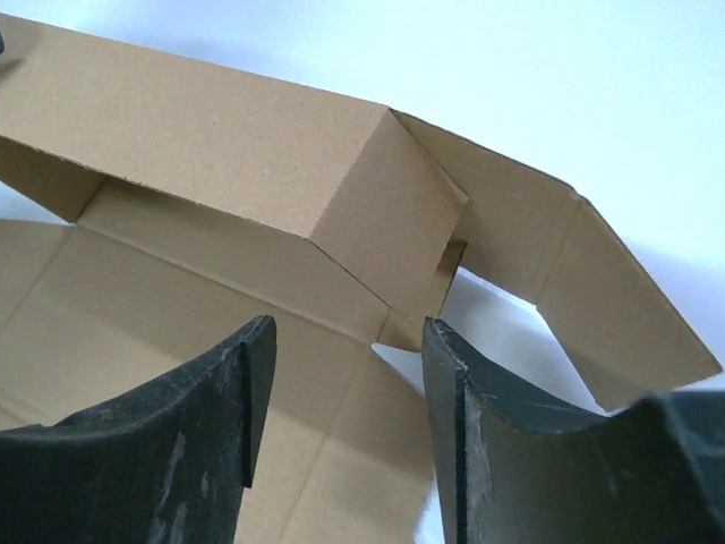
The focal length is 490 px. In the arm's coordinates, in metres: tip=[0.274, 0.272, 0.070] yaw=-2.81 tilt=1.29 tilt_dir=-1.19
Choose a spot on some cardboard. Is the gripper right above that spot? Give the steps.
Cardboard: at (256, 195)
Spot straight below the gripper: (374, 374)
Error right in the image ~ -0.019 m
Error up in the image ~ 0.028 m
Image right, in the arm's axes = (cos(yaw), sin(yaw)) = (cos(-2.81), sin(-2.81)) = (-0.946, -0.326)
Image up, in the arm's axes = (-sin(yaw), cos(yaw)) = (0.326, -0.946)
Move = error right * image right + error up * image up = -0.019 * (-0.946, -0.326) + 0.028 * (0.326, -0.946) = (0.027, -0.020) m
New position = tip + move = (0.274, 0.272) + (0.027, -0.020) = (0.301, 0.252) m
Length of the move = sqrt(0.027**2 + (-0.020)**2) = 0.034 m
Lined up (within 0.02 m)? 0.034 >= 0.02, so no
